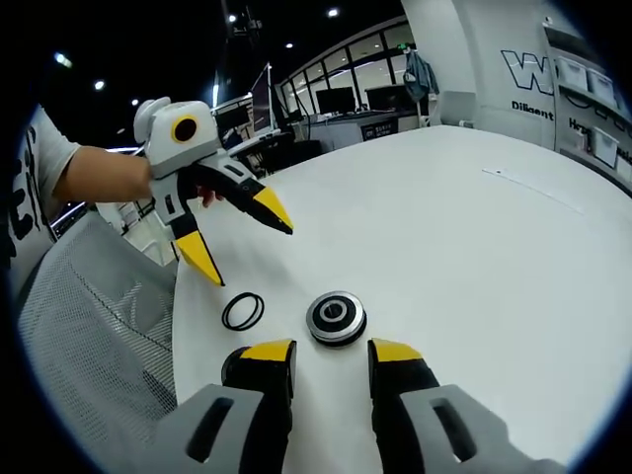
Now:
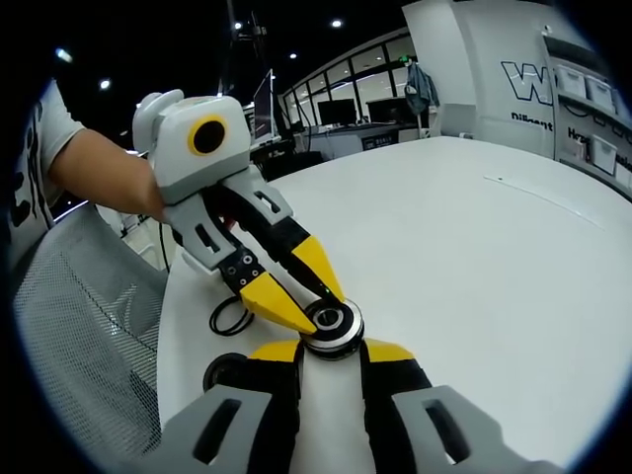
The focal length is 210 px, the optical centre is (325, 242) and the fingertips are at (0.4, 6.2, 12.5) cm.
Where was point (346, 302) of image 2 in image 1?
[349, 296]
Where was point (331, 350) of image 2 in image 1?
[336, 340]
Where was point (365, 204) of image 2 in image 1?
[365, 199]
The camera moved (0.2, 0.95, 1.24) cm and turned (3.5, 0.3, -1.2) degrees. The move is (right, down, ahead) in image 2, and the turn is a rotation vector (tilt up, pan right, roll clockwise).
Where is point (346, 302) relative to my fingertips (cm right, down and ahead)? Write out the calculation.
Same point in image 1: (349, 296)
Lens distortion: small
Without the rotation = (349, 296) rotated by (-3.5, -0.3, 1.2) degrees = (347, 310)
Disparity in y = 310 - 302 = 8 px, too small to triangulate
Depth ≈ 13.2 cm
Right of the camera ≈ 1.4 cm
Down from the camera ≈ 3.9 cm
From the fingertips = (right, down, depth) - fingertips = (1.4, 3.9, 13.2) - (0.4, 6.2, 12.5) = (1.0, -2.3, 0.7) cm
Between the fingers? no
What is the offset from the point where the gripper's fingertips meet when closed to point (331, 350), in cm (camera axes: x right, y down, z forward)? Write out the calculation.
Same point in image 1: (336, 340)
Lens distortion: small
Without the rotation = (336, 340) rotated by (-3.5, -0.3, 1.2) degrees = (333, 356)
Disparity in y = 356 - 350 = 6 px, too small to triangulate
Depth ≈ 11.2 cm
Right of the camera ≈ 0.4 cm
Down from the camera ≈ 6.4 cm
From the fingertips = (right, down, depth) - fingertips = (0.4, 6.4, 11.2) - (0.4, 6.2, 12.5) = (0.0, 0.2, -1.3) cm
Between the fingers? yes
